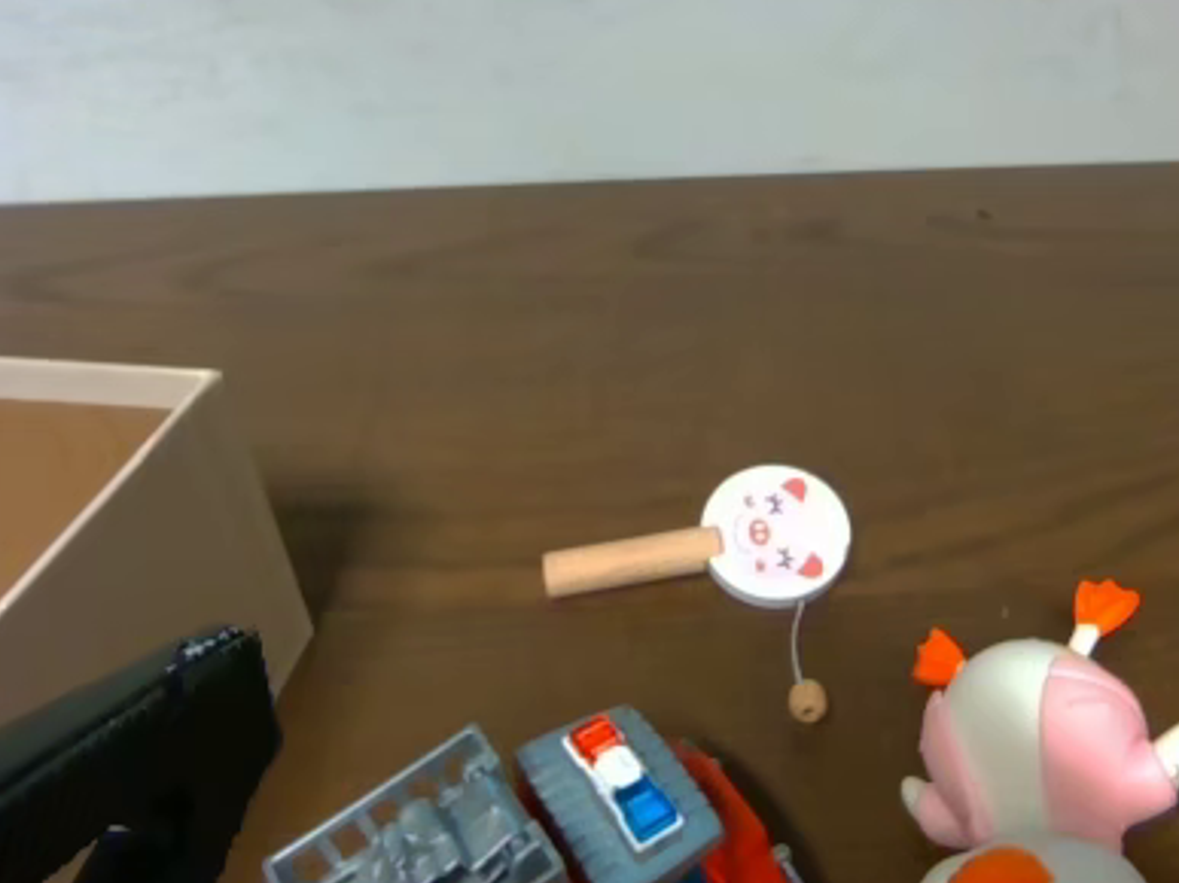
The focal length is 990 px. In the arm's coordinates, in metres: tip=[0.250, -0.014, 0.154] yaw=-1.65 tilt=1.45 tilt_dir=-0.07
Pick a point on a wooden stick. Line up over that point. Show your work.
Wooden stick: pixel (659, 555)
Where the gripper would land: below the picture
Gap right in the picture ≈ -0.031 m
Gap up in the picture ≈ 0.180 m
Picture right, in the arm's axes = (cos(yaw), sin(yaw)) = (cos(-1.65), sin(-1.65)) = (-0.079, -0.997)
Picture up, in the arm's axes = (-sin(yaw), cos(yaw)) = (0.997, -0.079)
Move = gap right * picture right + gap up * picture up = -0.031 * (-0.079, -0.997) + 0.180 * (0.997, -0.079) = (0.182, 0.017) m
Target = tip + move = (0.250, -0.014) + (0.182, 0.017) = (0.432, 0.003) m
Length of the move = sqrt(0.182^2 + 0.017^2) = 0.183 m
Lined up to begin with (within 0.02 m)? 0.183 >= 0.02, so no
